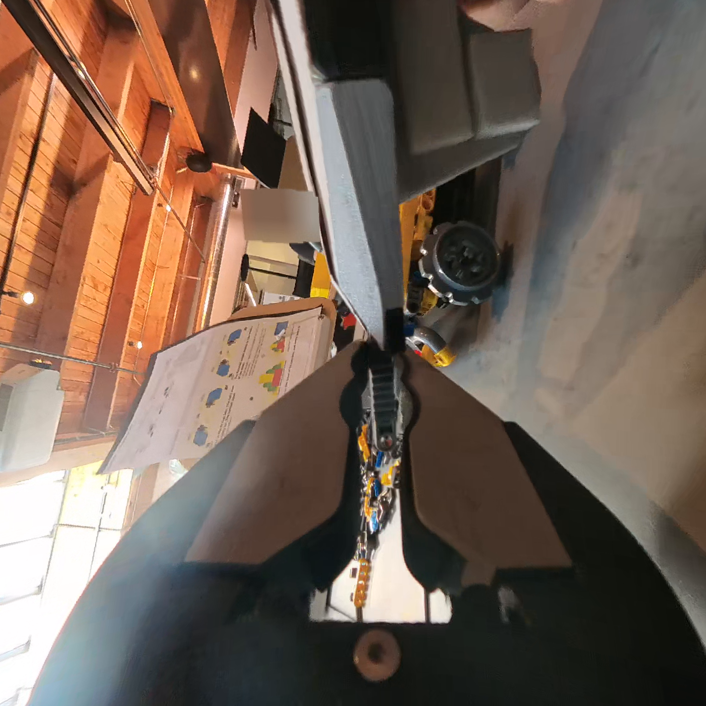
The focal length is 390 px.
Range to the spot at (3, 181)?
Roughly 327.5cm
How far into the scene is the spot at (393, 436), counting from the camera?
Roughly 14.5cm
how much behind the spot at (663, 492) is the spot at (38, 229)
Roughly 401.6cm
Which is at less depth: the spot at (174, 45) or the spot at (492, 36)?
The spot at (492, 36)
